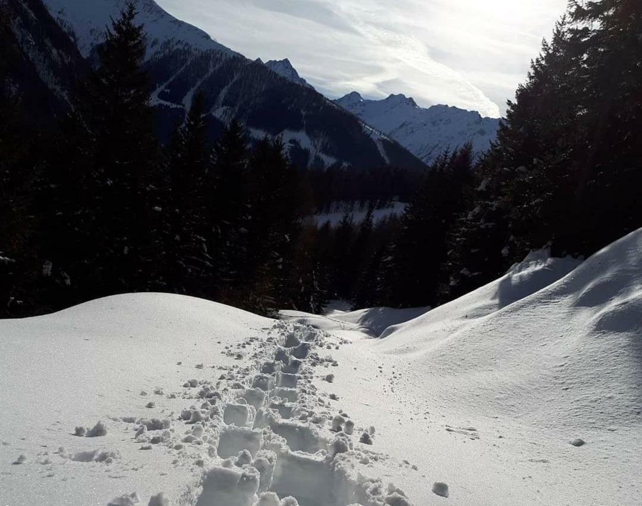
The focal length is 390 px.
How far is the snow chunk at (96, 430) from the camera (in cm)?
390.0
